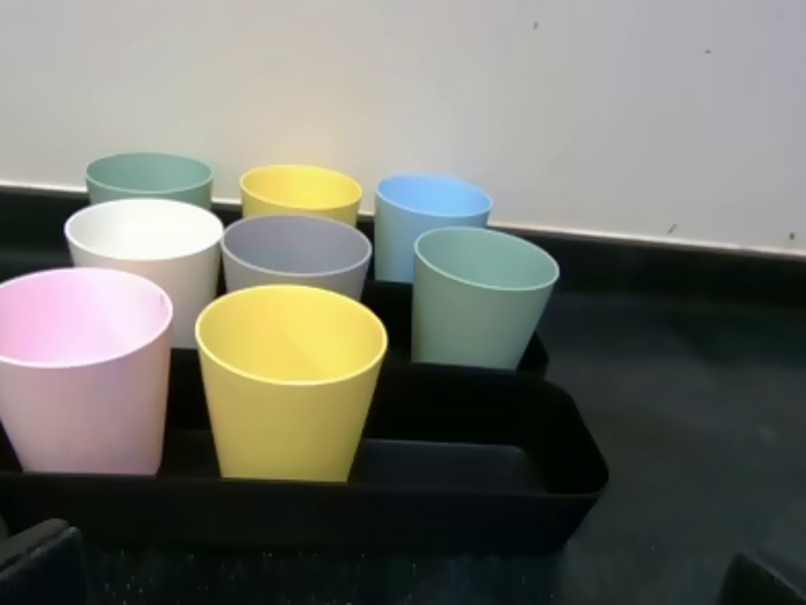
If an outpainting tool extended the scene outward past the pink cup @ 68,328, away from the yellow cup @ 292,340, which border would grow, right or left?
Answer:
left
Which is horizontally closer to the right edge of the image, the grey cup @ 303,250 or the pink cup @ 68,328?
Answer:
the grey cup
